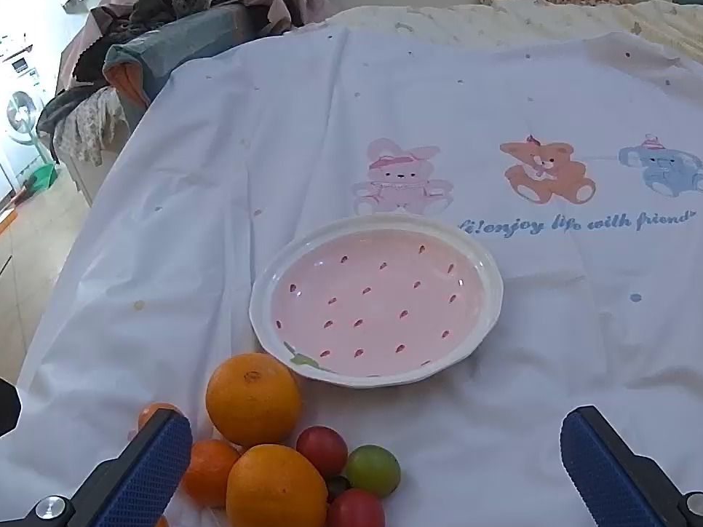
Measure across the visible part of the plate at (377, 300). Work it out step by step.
True span ~ 19.6 cm
Opposite edges: (251, 300), (501, 300)
Span in the image = 501 - 251 = 250 px
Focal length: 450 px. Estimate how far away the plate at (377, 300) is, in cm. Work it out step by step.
Depth = focal length * true span / span in the image = 450 * 19.6 / 250 = 35.3 cm
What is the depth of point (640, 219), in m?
0.392
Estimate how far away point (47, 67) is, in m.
2.084
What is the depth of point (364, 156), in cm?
54.5
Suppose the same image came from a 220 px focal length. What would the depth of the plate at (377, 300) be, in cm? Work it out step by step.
Depth = focal length * true span / span in the image = 220 * 19.6 / 250 = 17.2 cm
